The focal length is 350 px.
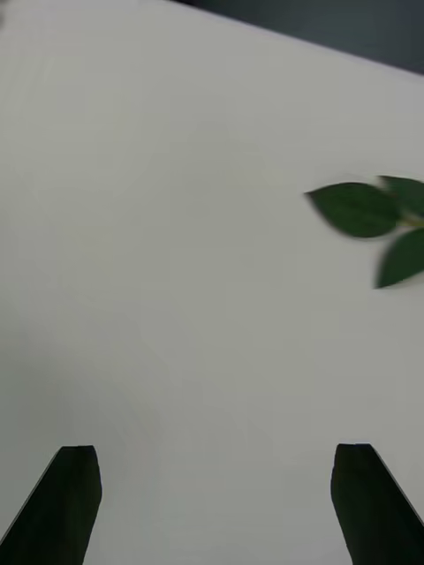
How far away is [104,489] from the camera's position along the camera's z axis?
278 millimetres

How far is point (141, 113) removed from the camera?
0.35 meters

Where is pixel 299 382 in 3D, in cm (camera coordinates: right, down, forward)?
(7.0, 7.6, 26.6)

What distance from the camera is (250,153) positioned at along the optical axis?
31.5cm

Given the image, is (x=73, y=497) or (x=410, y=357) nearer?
(x=73, y=497)

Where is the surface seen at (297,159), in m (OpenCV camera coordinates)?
(0.079, -0.109, 0.304)

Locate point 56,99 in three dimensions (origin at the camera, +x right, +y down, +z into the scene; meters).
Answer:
(-0.165, -0.202, 0.376)

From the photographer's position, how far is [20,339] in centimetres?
32.2

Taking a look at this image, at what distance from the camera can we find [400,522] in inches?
2.96

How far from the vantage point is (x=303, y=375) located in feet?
0.87

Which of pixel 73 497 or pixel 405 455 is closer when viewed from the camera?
pixel 73 497

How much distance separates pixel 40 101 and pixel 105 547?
436 mm

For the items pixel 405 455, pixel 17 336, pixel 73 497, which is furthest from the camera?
pixel 17 336

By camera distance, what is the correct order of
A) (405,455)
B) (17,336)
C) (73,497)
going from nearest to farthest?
(73,497), (405,455), (17,336)

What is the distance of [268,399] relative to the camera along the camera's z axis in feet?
0.88

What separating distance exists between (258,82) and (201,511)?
1.231 feet

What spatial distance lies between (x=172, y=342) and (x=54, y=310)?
11.9 centimetres

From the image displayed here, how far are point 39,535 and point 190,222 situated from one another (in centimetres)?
26.4

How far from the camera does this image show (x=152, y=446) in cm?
27.8

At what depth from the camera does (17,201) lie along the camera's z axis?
0.36 metres

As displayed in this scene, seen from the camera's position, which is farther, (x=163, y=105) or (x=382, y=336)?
(x=163, y=105)

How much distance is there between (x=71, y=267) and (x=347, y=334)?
0.819 ft

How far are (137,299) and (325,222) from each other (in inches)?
6.82
